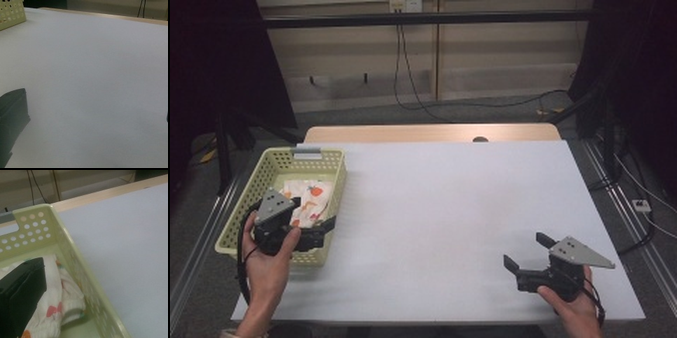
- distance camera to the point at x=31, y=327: 18.2 centimeters
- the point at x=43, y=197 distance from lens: 141.9 centimeters
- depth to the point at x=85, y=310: 20.0 centimeters
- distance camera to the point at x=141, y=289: 23.0 centimeters
